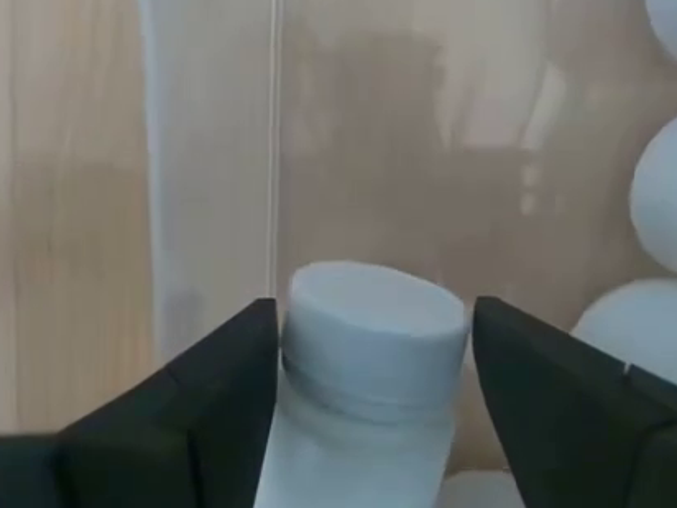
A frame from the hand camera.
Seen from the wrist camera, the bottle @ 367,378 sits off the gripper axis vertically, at 1 mm down.
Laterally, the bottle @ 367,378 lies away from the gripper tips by 2 mm to the left.
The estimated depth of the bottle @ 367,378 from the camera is 95 mm.
